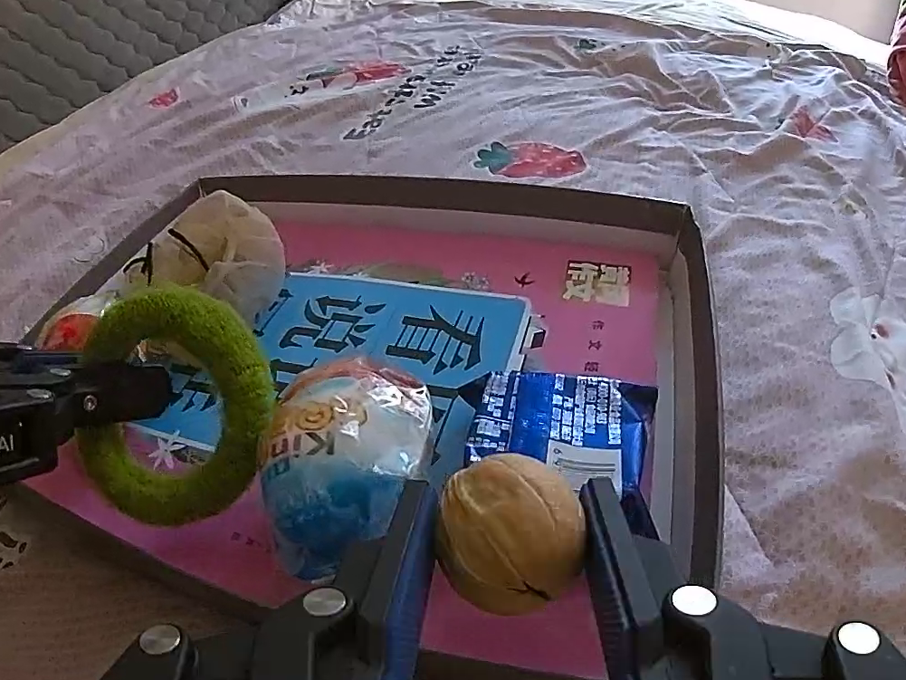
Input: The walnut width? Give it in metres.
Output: 0.029 metres
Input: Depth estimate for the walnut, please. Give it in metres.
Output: 0.099 metres
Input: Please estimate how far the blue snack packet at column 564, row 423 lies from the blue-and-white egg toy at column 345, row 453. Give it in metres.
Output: 0.066 metres
